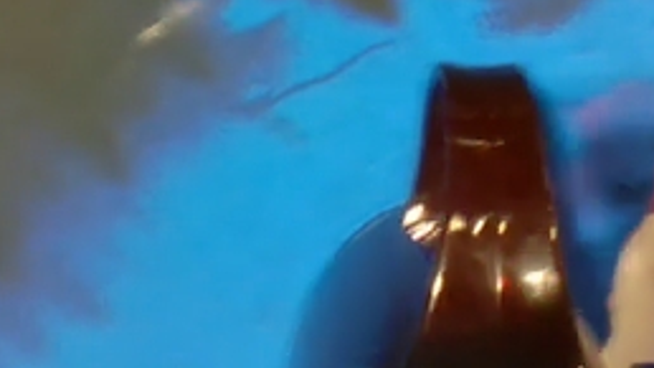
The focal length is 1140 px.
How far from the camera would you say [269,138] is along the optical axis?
38.9cm

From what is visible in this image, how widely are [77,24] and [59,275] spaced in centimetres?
8.7

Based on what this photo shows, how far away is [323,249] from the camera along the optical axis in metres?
0.394

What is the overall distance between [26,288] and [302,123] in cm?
11.1

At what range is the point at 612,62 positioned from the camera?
15.13 inches

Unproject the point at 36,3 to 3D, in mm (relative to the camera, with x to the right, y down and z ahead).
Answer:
(-98, -61, 385)

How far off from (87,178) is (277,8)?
8.7 centimetres

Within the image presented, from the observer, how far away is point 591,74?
1.262 ft

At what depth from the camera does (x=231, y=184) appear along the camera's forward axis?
0.392 meters

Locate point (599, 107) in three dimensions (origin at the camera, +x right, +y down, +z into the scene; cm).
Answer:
(9.2, -2.6, 38.6)

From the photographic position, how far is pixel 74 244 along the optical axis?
1.297ft

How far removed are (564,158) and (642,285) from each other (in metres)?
0.051

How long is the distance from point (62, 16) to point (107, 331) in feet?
0.359

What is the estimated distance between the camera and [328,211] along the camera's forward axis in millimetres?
392

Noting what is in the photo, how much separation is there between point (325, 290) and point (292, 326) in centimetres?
1.7

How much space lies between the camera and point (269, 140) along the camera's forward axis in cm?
39.0

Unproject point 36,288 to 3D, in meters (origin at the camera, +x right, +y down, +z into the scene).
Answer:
(-0.100, 0.036, 0.397)

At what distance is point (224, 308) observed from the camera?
39.7 centimetres
